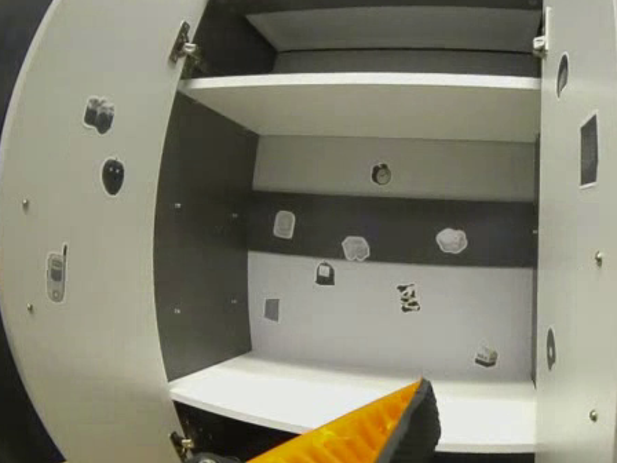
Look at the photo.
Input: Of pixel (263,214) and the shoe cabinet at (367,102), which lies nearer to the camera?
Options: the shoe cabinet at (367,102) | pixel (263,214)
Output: the shoe cabinet at (367,102)
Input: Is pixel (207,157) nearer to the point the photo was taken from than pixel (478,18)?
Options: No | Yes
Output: No
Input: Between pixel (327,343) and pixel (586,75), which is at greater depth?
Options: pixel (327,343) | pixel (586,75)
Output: pixel (327,343)
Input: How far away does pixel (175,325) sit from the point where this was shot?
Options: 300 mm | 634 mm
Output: 634 mm
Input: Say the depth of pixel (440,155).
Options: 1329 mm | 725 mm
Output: 725 mm
